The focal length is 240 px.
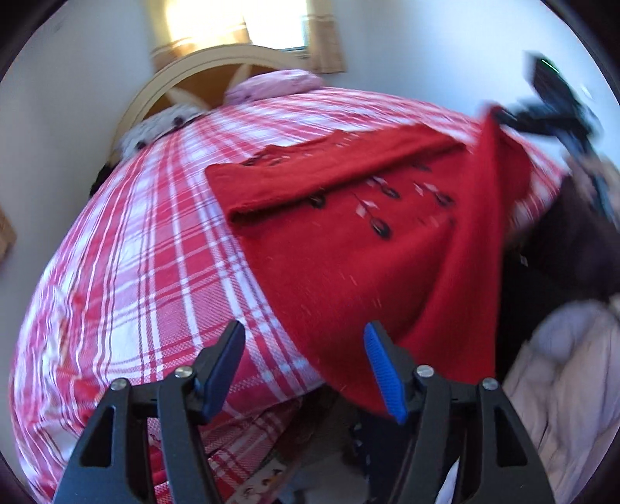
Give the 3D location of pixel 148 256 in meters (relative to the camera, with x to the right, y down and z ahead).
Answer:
(-0.186, -0.009, 0.243)

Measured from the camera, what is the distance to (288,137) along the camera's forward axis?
0.440 m

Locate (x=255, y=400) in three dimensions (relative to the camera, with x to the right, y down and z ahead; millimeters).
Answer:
(-31, 91, 138)

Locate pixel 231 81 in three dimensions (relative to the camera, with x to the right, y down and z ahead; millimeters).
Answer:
(-481, -1225, 1193)

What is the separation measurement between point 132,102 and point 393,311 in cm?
187.9

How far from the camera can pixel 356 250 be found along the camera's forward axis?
18.3 centimetres

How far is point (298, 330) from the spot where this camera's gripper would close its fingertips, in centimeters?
1.5

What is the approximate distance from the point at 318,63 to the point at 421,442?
6.668 ft

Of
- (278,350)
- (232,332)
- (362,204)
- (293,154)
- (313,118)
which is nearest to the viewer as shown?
(232,332)

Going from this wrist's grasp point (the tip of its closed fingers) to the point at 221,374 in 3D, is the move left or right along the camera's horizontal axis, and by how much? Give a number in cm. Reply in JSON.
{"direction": "left", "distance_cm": 3.0}

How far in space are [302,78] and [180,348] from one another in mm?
1496

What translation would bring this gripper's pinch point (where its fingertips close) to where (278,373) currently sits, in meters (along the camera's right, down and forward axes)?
(-0.016, 0.036, 0.011)

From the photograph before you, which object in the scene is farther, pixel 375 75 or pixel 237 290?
pixel 375 75

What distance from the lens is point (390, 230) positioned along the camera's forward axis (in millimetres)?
193

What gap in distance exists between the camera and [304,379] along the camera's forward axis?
14.4 centimetres

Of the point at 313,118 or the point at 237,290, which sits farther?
the point at 313,118

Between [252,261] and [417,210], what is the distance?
6.38 inches

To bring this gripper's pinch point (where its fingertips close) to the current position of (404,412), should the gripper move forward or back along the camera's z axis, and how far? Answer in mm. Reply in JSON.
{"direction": "back", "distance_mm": 72}

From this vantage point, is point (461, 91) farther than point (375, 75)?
No

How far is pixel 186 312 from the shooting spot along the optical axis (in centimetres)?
17.6

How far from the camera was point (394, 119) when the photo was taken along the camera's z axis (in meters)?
0.461

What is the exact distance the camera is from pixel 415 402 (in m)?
0.060

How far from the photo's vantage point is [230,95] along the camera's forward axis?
113.7cm

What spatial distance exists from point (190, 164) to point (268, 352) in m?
0.473

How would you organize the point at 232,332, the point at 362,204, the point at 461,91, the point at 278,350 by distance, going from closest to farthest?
the point at 232,332, the point at 278,350, the point at 362,204, the point at 461,91

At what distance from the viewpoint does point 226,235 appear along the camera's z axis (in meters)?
0.238

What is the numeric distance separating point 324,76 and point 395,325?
2056 mm
